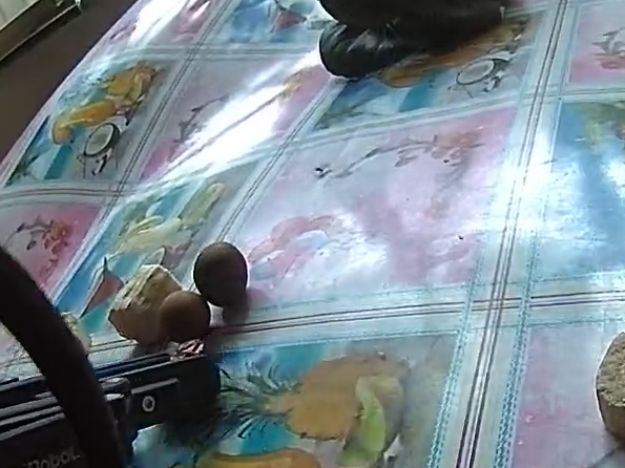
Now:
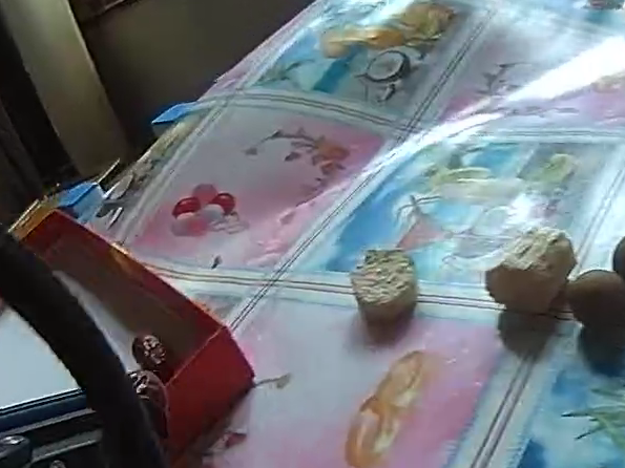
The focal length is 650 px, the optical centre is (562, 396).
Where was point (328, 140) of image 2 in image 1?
[56, 222]
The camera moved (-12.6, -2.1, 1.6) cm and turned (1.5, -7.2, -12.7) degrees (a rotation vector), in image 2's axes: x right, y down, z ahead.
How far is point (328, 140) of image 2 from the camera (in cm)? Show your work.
Same point in image 1: (56, 222)
Lens distortion: too large to triangulate
Depth ≈ 36.4 cm
